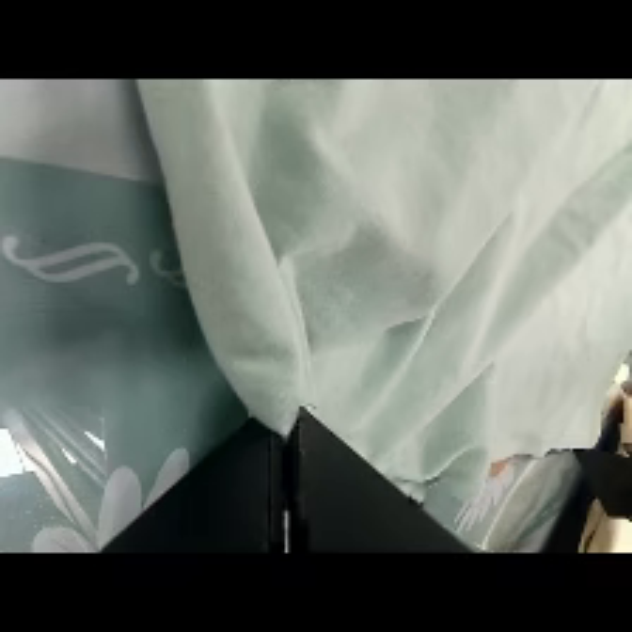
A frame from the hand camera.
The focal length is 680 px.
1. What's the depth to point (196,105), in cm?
13.9 centimeters
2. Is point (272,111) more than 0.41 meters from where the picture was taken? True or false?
false
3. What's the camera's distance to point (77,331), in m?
0.151 meters
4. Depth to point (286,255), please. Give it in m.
0.185 meters
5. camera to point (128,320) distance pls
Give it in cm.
16.0 centimeters
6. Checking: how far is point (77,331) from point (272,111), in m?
0.072 meters
